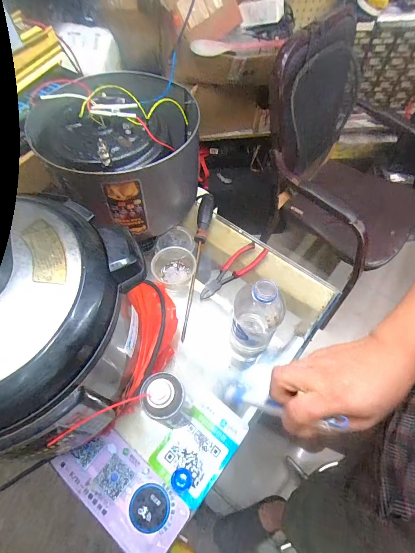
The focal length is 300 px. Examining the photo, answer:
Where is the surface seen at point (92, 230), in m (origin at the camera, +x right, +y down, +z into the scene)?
(-0.126, -0.051, 0.335)

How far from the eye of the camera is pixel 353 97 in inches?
53.86

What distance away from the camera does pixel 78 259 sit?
0.999 feet

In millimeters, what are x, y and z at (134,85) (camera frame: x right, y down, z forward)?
(-142, -373, 594)

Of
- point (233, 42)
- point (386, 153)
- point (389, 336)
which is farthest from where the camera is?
point (386, 153)

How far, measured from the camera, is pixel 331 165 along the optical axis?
1562mm

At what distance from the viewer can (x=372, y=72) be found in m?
1.303

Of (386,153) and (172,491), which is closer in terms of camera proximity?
(172,491)

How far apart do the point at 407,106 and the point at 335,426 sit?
1725mm

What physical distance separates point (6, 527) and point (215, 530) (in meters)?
0.809

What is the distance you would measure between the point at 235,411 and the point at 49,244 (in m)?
0.343

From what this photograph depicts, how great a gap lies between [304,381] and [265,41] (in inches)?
49.23

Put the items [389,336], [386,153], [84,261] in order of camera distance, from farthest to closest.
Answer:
[386,153] > [389,336] > [84,261]

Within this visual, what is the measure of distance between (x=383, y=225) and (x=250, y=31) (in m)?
1.241

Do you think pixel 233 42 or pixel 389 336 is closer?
pixel 389 336

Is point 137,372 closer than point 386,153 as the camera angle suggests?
Yes

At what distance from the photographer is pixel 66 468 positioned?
424 millimetres

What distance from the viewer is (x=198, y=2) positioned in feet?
3.480

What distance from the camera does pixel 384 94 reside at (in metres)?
1.404

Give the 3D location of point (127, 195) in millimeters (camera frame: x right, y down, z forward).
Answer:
(-127, -128, 483)

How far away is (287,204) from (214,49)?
60.4 centimetres

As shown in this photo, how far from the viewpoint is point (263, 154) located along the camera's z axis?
1470mm

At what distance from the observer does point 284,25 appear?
3.807ft
